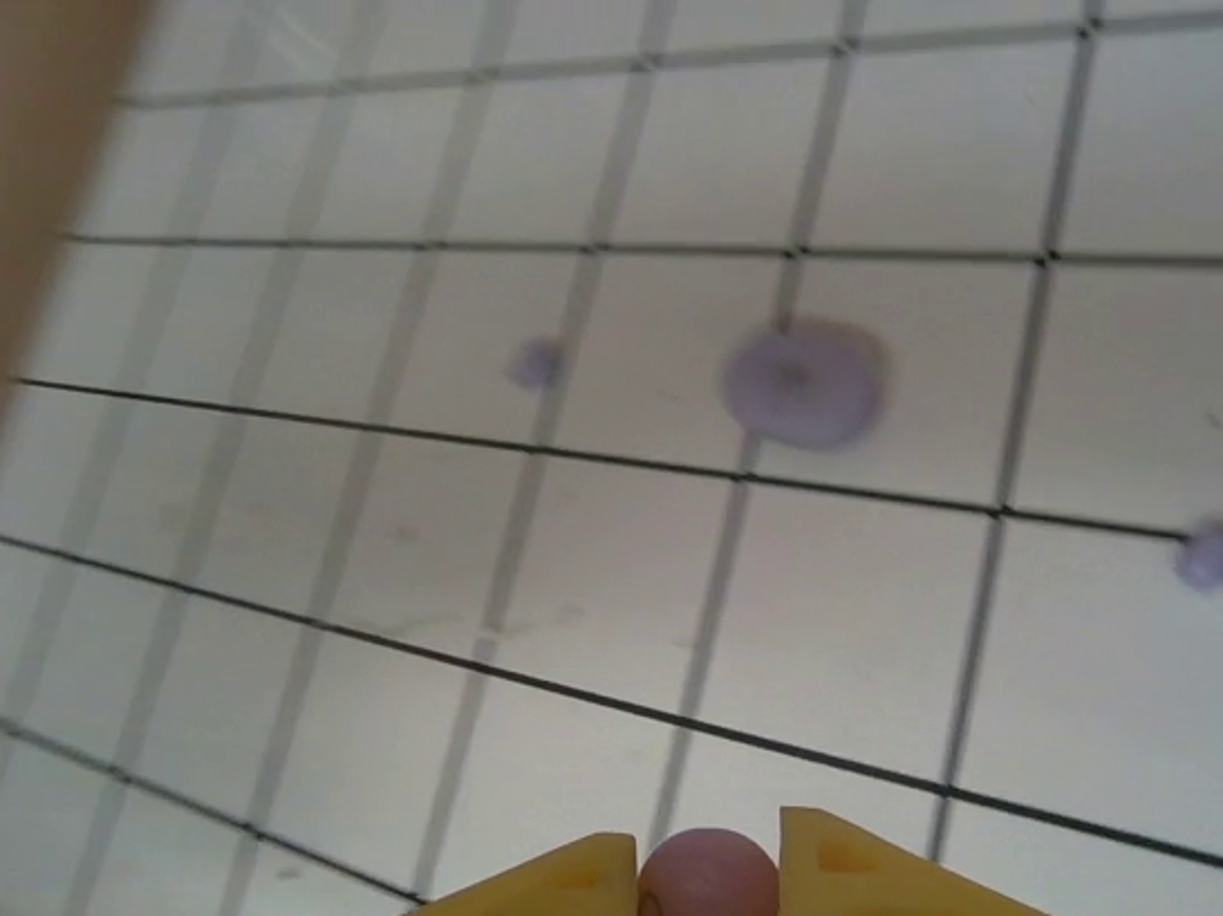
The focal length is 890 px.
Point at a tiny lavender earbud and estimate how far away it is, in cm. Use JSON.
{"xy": [1210, 554], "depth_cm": 28.3}
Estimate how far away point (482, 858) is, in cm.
36.3
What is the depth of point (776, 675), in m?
0.334
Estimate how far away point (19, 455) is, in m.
0.551
